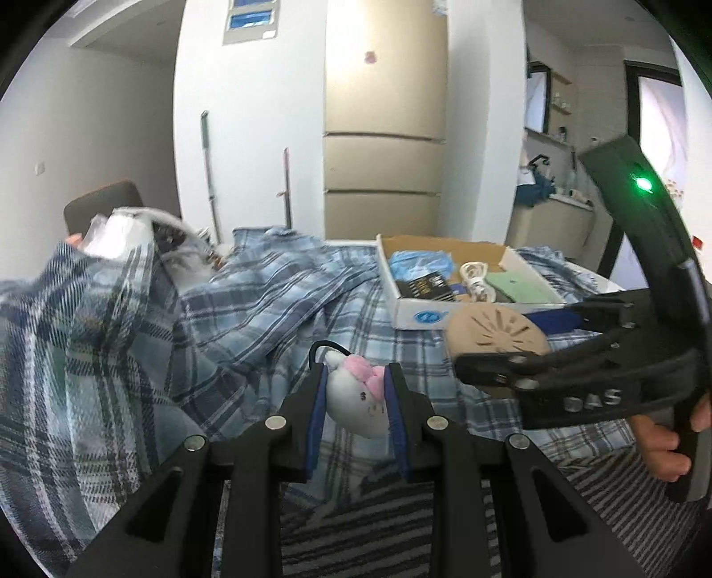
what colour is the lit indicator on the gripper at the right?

The indicator light is green.

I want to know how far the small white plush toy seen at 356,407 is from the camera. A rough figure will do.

approx. 107 mm

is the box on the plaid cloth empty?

No, it has several items in it.

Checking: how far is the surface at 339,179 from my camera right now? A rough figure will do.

approx. 1066 mm

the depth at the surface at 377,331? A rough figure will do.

approx. 298 mm

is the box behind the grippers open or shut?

The box is open at the top.

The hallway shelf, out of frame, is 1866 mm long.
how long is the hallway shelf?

1866 mm

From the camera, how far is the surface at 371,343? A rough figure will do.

approx. 280 mm

